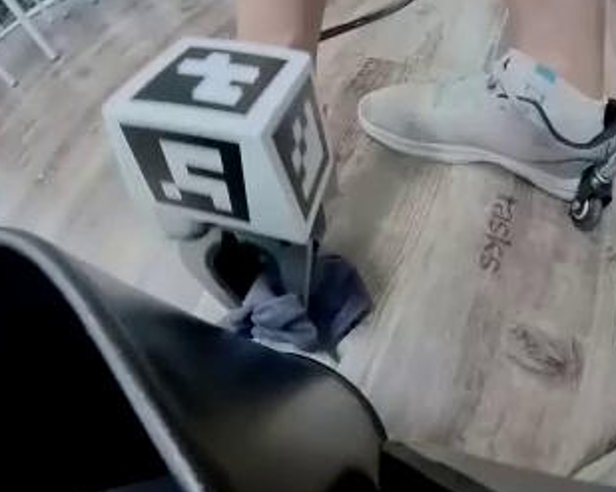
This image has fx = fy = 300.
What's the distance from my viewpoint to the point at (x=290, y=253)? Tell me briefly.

The point at (x=290, y=253) lies at roughly 19.8 centimeters from the camera.

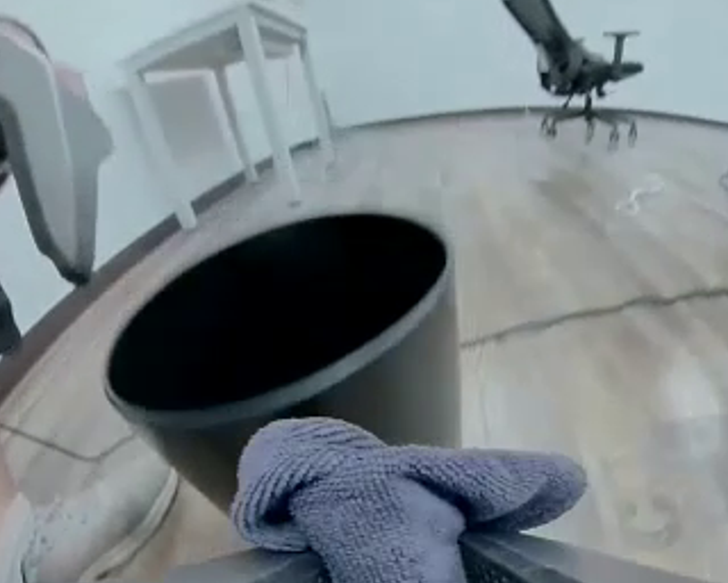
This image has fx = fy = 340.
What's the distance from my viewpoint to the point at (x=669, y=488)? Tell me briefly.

The point at (x=669, y=488) lies at roughly 22.6 centimeters from the camera.

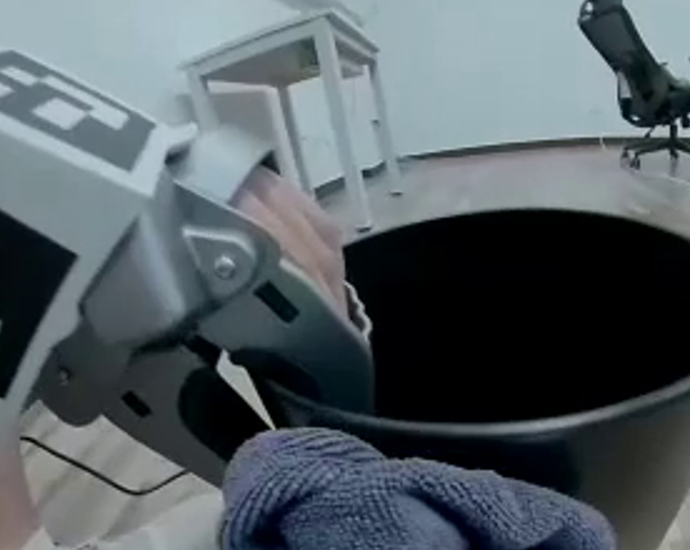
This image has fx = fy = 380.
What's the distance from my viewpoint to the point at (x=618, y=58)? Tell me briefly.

The point at (x=618, y=58) lies at roughly 171.1 centimeters from the camera.

